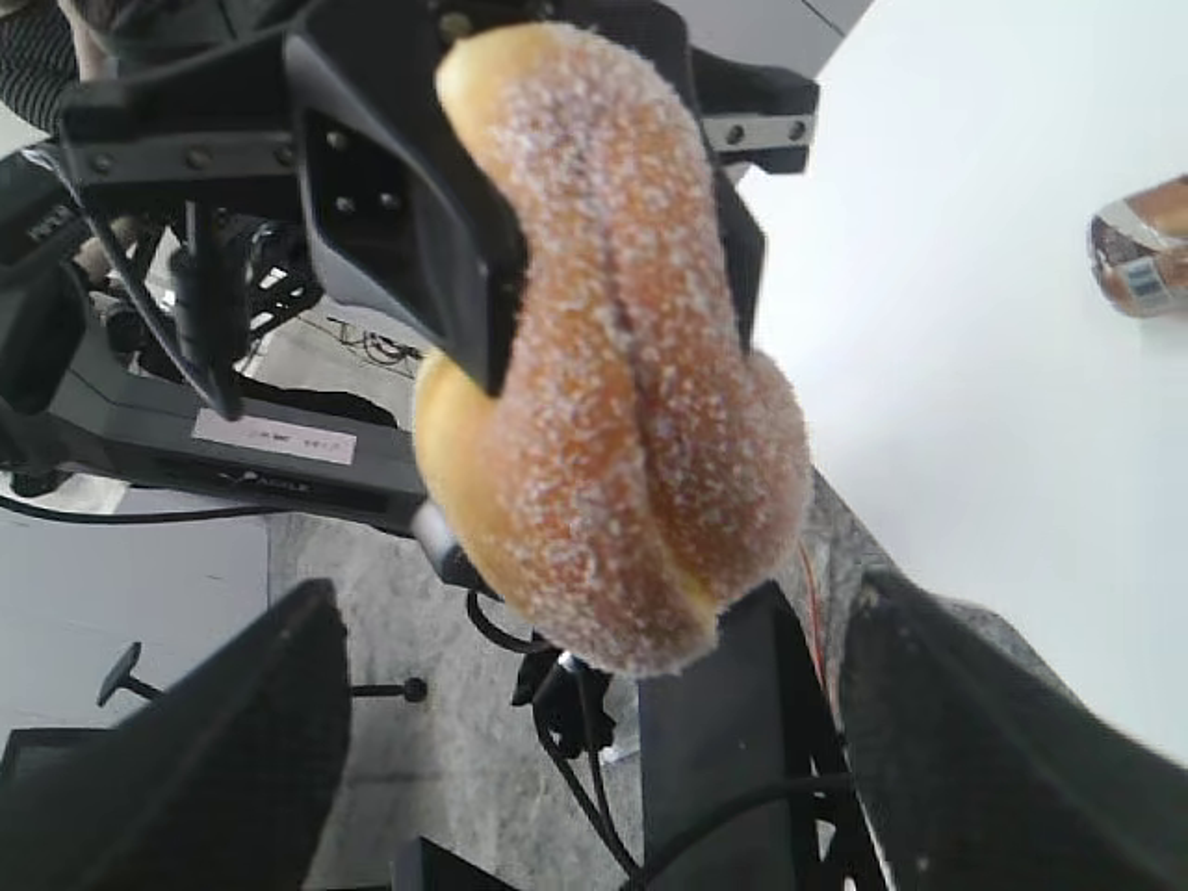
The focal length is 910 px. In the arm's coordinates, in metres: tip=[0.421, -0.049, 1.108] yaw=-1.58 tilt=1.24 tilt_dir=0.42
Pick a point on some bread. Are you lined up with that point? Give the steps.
Bread: at (624, 492)
Going straight down, the gripper lands at: (589, 601)
Gap right in the picture ≈ 0.023 m
Gap up in the picture ≈ 0.001 m
Picture right, in the arm's axes = (cos(yaw), sin(yaw)) = (cos(-1.58), sin(-1.58)) = (-0.009, -1.000)
Picture up, in the arm's axes = (-sin(yaw), cos(yaw)) = (1.000, -0.009)
Move = gap right × picture right + gap up × picture up = 0.023 × (-0.009, -1.000) + 0.001 × (1.000, -0.009) = (0.001, -0.023) m
Goal = tip + move = (0.421, -0.049) + (0.001, -0.023) = (0.422, -0.072) m
Distance to move = √(0.001² + (-0.023)²) = 0.023 m
Lined up (within 0.02 m)? 0.023 ≥ 0.02, so no
